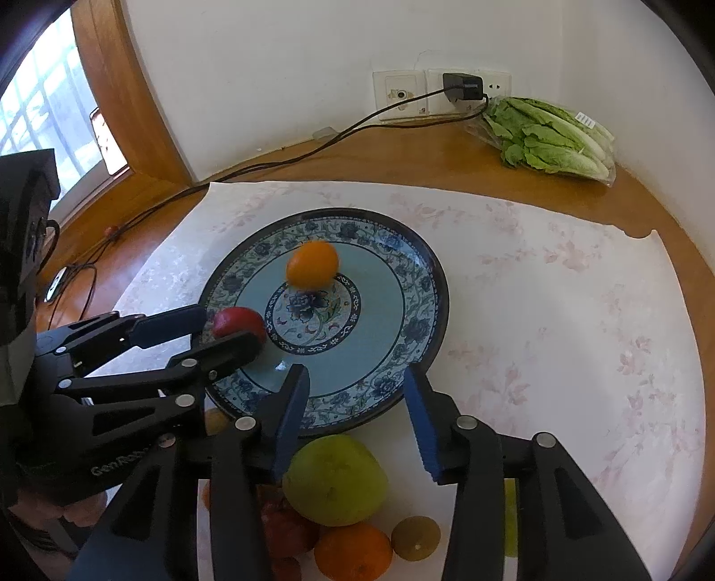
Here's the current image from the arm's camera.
nearer item, the surface at 350,453 vs the plate at pixel 416,331 = the surface at 350,453
the surface at 436,115 distance from viewpoint = 0.381m
the surface at 279,141 depth value = 0.384m
sensor-to-surface at 432,307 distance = 0.160m
farther one between the surface at 136,310 and the surface at 481,334 = the surface at 136,310
the surface at 436,115 ↔ the plate at pixel 416,331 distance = 0.414m
